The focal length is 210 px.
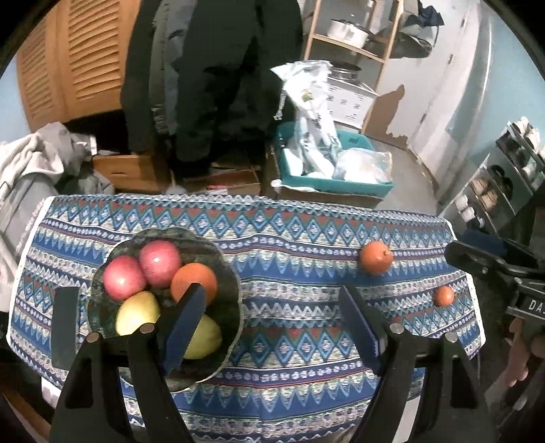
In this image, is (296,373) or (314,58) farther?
(314,58)

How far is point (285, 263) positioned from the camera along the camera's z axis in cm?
32.5

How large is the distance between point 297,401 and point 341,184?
0.492 metres

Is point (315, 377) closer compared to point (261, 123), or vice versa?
point (315, 377)

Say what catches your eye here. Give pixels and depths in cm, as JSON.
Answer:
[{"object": "bowl", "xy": [229, 283], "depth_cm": 26.6}, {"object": "patterned tablecloth", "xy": [293, 239], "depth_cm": 36.0}, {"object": "small orange", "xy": [444, 295], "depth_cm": 31.9}]

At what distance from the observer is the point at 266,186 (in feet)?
2.229

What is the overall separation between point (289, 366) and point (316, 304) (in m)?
0.109

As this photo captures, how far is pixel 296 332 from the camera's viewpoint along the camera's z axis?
26.9 cm

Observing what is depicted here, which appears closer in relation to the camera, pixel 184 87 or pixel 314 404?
pixel 314 404

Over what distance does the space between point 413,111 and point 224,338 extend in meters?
1.970

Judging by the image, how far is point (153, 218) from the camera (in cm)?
33.9

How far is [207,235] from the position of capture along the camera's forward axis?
1.149ft

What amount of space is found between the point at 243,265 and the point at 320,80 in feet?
1.790

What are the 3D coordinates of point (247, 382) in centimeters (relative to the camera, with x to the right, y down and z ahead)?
(-3.1, 19.8, 21.8)

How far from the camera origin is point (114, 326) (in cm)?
23.5

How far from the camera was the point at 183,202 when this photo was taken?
1.194ft

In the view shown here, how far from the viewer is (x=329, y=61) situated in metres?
0.644

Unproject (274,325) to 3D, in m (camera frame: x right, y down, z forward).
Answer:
(0.004, 0.129, 0.261)
